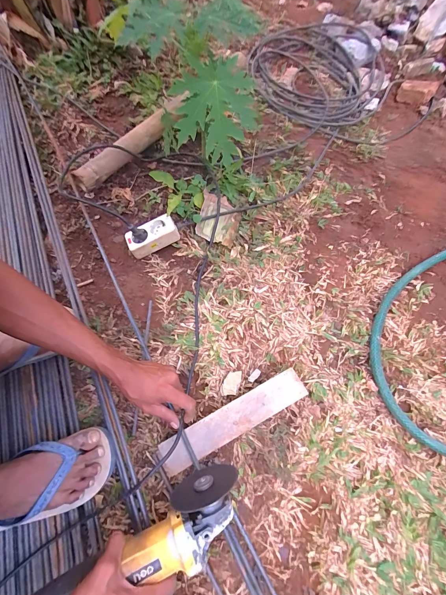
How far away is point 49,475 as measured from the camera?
0.42 m

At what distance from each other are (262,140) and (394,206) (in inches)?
15.80

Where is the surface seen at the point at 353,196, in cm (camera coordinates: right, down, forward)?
(35.9, -27.6, 78.2)

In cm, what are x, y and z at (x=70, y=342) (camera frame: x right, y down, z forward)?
(-23.2, 6.9, 41.2)

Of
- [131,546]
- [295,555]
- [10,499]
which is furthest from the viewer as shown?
[295,555]

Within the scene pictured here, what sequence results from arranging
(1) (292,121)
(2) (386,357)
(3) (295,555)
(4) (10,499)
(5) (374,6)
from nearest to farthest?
1. (4) (10,499)
2. (3) (295,555)
3. (2) (386,357)
4. (1) (292,121)
5. (5) (374,6)

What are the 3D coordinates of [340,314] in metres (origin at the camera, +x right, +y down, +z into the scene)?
(0.265, 0.040, 0.629)

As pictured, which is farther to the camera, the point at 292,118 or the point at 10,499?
the point at 292,118

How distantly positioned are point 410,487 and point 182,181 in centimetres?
75.8

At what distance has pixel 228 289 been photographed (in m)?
0.62

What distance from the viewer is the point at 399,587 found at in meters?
0.41

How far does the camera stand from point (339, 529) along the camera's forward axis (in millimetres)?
446

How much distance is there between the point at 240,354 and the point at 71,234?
19.25 inches

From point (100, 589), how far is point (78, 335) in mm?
309

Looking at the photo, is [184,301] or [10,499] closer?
[10,499]

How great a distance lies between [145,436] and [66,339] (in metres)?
0.23

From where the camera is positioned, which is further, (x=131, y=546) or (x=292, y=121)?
(x=292, y=121)

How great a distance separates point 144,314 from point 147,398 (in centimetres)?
21.4

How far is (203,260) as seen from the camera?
64.1cm

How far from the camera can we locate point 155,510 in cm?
44.7

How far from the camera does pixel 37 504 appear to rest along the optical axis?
400 mm

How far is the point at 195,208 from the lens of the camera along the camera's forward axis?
0.66 m

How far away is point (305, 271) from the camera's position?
0.67 meters
